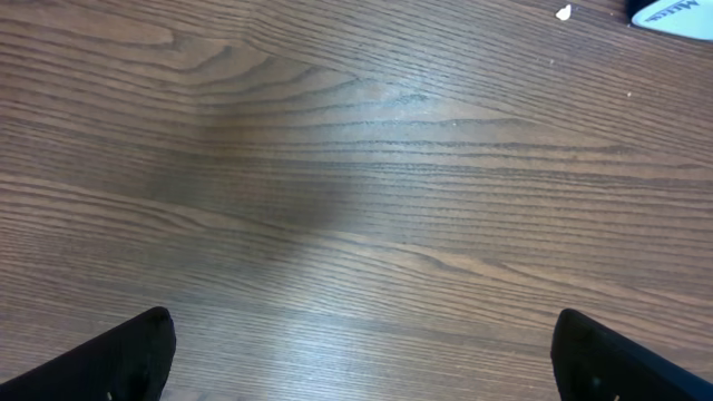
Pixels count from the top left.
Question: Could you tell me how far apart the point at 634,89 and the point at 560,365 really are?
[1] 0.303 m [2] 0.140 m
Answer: 1

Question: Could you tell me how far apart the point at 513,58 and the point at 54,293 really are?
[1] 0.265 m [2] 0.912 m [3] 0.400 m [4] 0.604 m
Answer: 3

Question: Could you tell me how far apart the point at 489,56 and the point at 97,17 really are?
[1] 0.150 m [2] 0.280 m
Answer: 2

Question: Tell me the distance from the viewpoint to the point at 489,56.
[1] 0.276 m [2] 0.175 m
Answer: 1

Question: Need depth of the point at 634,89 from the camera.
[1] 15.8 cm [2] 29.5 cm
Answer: 2

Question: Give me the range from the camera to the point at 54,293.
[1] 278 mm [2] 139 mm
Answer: 1

